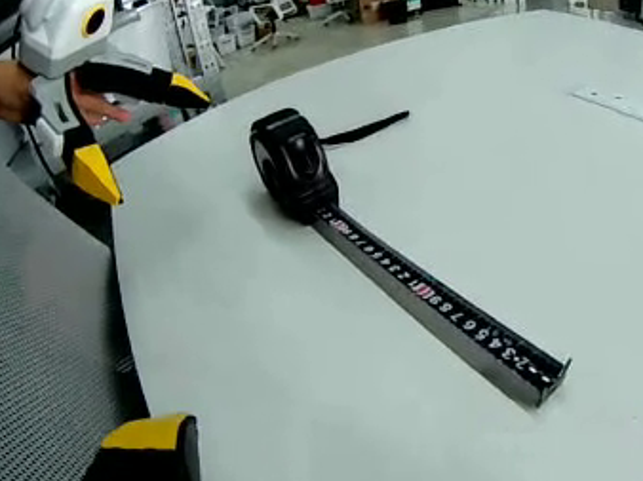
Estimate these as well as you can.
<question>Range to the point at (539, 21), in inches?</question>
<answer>I'd estimate 31.1 in.</answer>
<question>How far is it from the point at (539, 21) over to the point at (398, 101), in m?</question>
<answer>Close to 0.626 m.</answer>
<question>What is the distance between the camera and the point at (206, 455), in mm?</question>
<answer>Depth: 210 mm.</answer>
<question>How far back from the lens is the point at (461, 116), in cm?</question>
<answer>About 43.9 cm.</answer>
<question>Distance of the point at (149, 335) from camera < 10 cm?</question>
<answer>no</answer>
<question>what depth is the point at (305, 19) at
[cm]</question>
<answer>Roughly 473.5 cm from the viewpoint.</answer>
